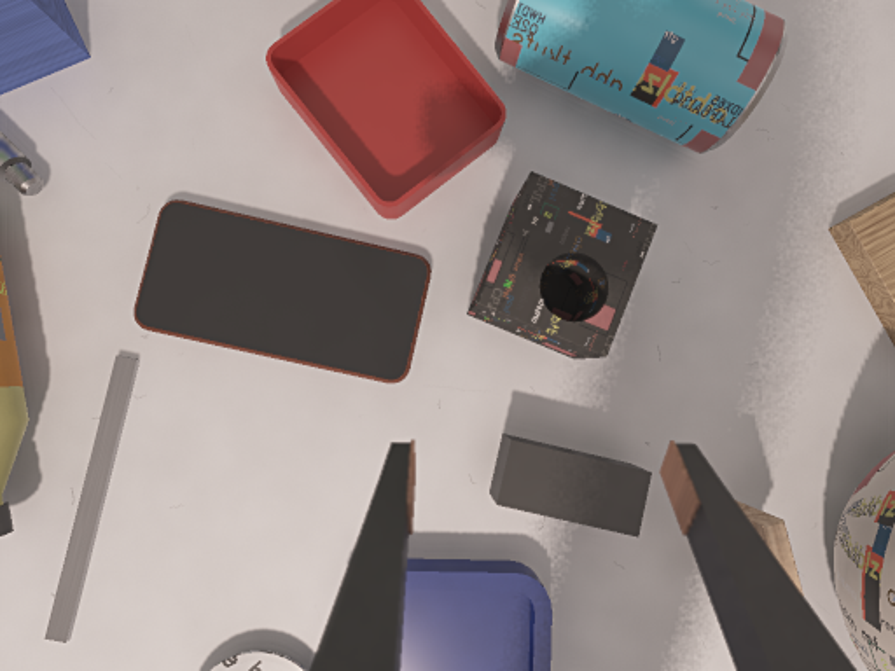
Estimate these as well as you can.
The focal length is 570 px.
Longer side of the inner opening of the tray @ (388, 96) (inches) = 3.8
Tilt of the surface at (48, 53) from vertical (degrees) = 0
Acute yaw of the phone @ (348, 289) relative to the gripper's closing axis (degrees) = 12
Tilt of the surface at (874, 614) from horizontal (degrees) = 83
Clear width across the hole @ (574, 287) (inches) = 1.2
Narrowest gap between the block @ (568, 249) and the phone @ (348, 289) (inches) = 0.9
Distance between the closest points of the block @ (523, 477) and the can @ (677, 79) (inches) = 6.3
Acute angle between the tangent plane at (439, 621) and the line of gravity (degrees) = 90
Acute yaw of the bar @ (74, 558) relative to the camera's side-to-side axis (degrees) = 78
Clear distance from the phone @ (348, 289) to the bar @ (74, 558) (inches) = 0.6
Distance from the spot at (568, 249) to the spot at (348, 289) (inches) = 4.4
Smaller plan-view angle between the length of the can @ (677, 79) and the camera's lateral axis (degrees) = 24
